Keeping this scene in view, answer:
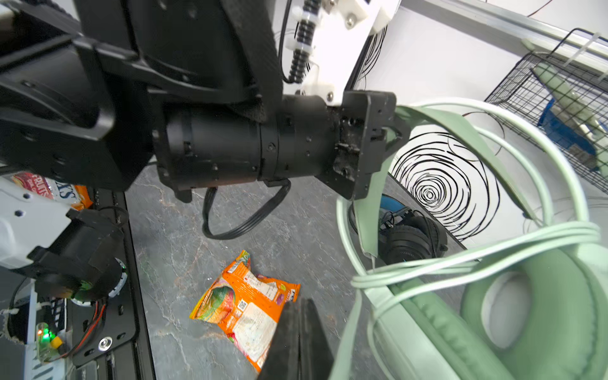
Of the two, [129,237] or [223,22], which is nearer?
[223,22]

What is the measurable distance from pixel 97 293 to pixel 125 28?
37.5 centimetres

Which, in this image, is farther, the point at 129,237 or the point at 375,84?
the point at 375,84

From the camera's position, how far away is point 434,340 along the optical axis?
135 mm

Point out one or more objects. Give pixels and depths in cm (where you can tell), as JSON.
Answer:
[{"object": "snack bag", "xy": [49, 190]}, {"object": "orange snack packet", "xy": [244, 306], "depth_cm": 33.1}]

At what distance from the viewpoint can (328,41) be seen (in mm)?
143

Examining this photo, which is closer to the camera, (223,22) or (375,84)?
(223,22)

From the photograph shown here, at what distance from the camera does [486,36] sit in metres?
0.48

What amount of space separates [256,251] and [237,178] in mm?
337

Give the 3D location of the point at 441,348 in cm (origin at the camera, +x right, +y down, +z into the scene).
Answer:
(9.0, 9.3, 13.2)

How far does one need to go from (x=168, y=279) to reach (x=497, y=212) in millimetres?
763

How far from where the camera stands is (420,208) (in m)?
0.64

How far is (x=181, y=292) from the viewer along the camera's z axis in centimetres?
36.6

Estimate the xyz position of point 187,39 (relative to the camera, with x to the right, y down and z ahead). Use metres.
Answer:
(-0.040, -0.051, 0.077)

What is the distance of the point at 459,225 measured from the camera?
617 millimetres

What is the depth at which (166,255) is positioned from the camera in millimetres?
397

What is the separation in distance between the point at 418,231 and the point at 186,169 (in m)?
0.46

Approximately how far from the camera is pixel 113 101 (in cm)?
9.8
